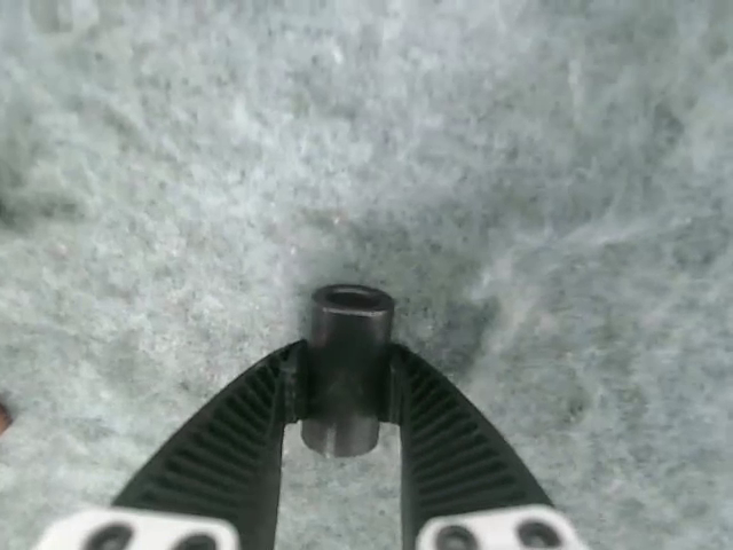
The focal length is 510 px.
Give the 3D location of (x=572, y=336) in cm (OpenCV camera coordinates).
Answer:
(4.7, 1.5, 12.5)

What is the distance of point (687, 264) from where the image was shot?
0.120 metres

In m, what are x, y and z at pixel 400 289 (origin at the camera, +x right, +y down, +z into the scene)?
(0.005, 0.003, 0.121)

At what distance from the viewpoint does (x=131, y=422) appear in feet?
0.426

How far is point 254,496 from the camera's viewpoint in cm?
8.4

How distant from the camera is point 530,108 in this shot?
4.35 inches

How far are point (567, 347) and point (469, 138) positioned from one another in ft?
0.183

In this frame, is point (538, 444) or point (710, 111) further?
point (538, 444)

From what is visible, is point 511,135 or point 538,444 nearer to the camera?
point 511,135

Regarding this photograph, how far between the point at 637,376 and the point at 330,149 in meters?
0.092

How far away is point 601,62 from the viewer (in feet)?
0.355

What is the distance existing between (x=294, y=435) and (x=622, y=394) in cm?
8.3

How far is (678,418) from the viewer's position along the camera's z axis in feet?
0.432

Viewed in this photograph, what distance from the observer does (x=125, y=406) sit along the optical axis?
129 millimetres

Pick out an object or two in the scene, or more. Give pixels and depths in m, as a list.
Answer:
- dark sleeve [349,332]: 0.108 m

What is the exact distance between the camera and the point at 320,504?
137 mm
